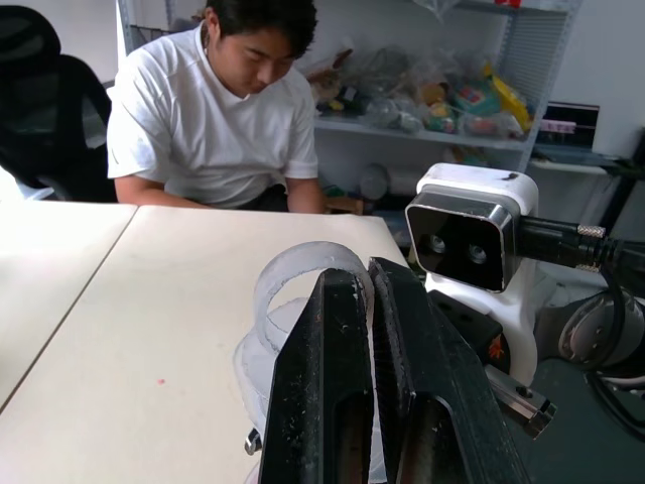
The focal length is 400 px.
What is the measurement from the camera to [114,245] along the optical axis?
50.3 centimetres

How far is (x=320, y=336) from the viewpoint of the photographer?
0.227 feet

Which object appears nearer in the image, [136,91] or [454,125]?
[136,91]

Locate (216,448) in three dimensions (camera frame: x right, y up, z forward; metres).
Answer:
(-0.075, -0.145, 0.279)

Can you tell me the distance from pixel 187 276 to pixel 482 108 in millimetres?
1379

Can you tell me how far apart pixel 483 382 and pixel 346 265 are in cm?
4.0

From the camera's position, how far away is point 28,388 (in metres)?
0.305

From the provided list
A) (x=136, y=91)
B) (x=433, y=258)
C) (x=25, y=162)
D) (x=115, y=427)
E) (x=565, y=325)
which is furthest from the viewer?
(x=25, y=162)

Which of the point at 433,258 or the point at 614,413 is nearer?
the point at 433,258

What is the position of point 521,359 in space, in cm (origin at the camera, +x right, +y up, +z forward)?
(8.3, -4.8, 16.4)

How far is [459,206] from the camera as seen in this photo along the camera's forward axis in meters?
0.143

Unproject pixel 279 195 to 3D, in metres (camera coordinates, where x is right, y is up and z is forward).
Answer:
(-0.118, 0.135, 1.101)

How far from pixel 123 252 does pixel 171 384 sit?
23.1 centimetres

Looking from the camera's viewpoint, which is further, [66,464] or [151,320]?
[151,320]

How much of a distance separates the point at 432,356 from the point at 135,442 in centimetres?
28.8

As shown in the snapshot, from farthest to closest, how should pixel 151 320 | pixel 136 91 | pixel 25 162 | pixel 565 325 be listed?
pixel 25 162 > pixel 136 91 > pixel 151 320 > pixel 565 325

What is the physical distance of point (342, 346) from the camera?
0.066 m

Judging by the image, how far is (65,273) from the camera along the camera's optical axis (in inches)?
17.20

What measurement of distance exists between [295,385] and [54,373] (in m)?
0.344

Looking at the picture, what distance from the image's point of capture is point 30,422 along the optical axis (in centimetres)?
28.1

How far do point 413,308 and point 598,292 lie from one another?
0.210 meters

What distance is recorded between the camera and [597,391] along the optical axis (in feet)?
0.926

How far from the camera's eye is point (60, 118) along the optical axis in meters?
1.113
